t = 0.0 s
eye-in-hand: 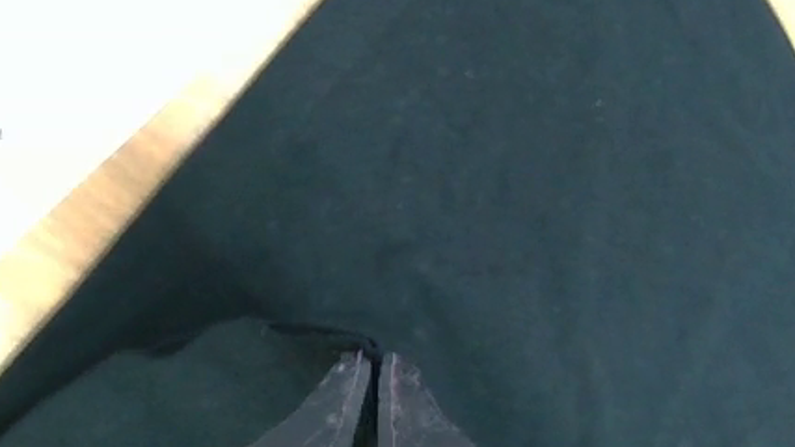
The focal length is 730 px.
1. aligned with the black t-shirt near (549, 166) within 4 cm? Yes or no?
no
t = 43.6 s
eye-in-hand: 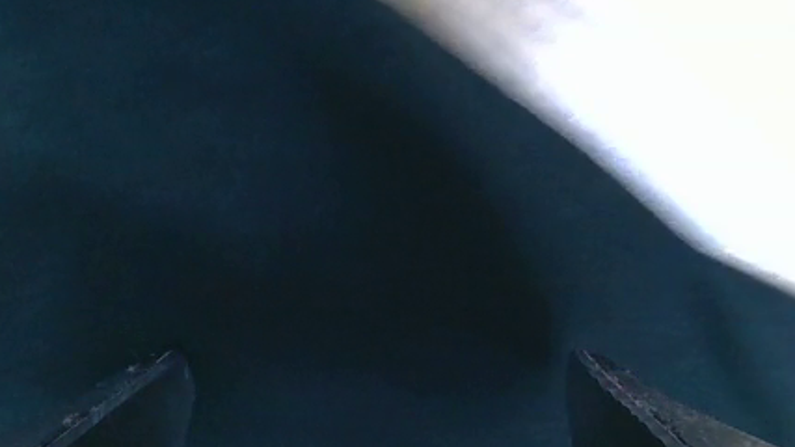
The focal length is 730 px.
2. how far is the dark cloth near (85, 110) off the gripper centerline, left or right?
5.2 cm left
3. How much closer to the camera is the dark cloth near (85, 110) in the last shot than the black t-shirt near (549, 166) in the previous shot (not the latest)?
14.4 cm
